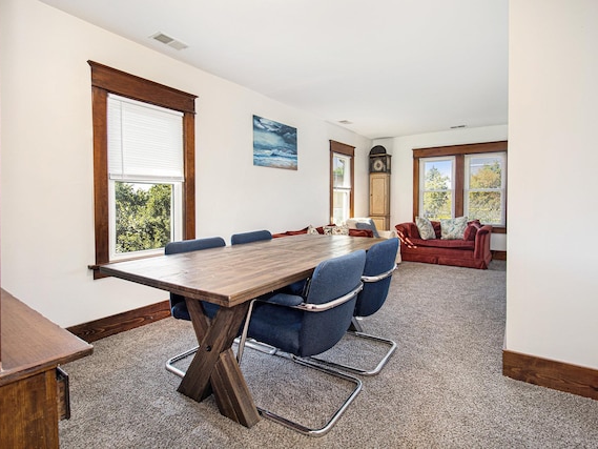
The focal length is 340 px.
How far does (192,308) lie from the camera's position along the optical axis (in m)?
1.88

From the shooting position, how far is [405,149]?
743 centimetres

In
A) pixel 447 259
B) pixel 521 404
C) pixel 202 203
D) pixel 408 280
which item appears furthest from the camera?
pixel 447 259

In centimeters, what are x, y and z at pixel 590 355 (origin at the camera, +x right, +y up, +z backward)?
(161, -73, -188)

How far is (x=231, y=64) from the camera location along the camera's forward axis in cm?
358

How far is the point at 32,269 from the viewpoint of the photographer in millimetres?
2525

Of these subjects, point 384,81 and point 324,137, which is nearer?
point 384,81

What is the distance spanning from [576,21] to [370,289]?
190 cm

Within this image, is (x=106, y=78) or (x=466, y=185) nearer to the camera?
(x=106, y=78)

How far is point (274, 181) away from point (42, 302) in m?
3.00

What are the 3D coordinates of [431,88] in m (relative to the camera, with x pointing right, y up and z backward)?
(1.68, 1.72, -4.35)

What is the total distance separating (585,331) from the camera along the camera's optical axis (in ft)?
6.19

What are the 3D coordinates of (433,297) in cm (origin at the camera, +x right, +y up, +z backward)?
(156, -84, -396)

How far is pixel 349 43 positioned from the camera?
10.2 feet

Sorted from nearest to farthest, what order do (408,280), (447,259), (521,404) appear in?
(521,404)
(408,280)
(447,259)

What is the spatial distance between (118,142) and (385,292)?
259 cm

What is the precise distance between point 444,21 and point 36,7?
3.06 m

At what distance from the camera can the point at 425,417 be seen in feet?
5.72

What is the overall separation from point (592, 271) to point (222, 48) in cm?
329

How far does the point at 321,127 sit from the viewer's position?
19.3 feet

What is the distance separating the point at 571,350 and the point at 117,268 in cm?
256

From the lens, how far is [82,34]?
2.75m

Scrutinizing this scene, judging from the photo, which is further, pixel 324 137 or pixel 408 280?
pixel 324 137
